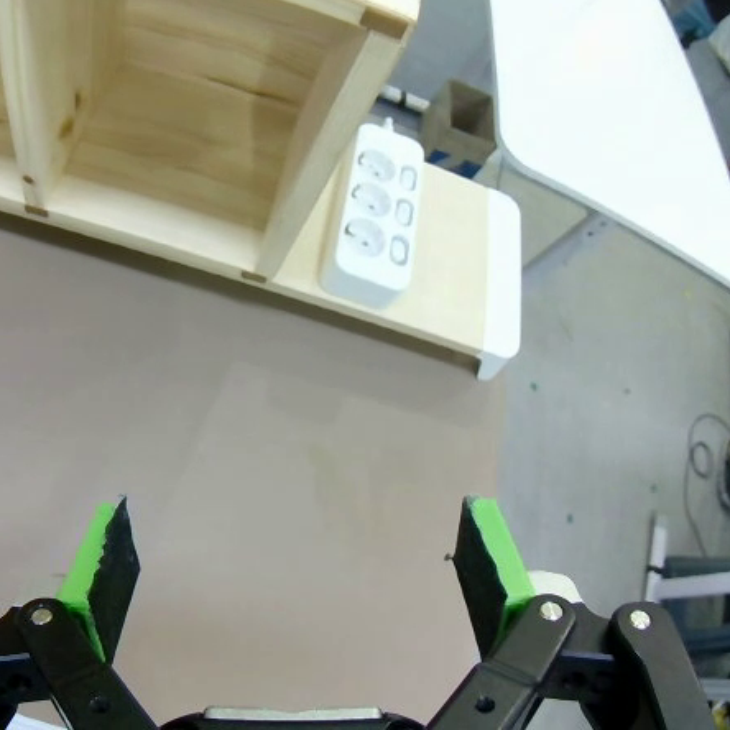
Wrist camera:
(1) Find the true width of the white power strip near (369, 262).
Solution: 2.8 in.
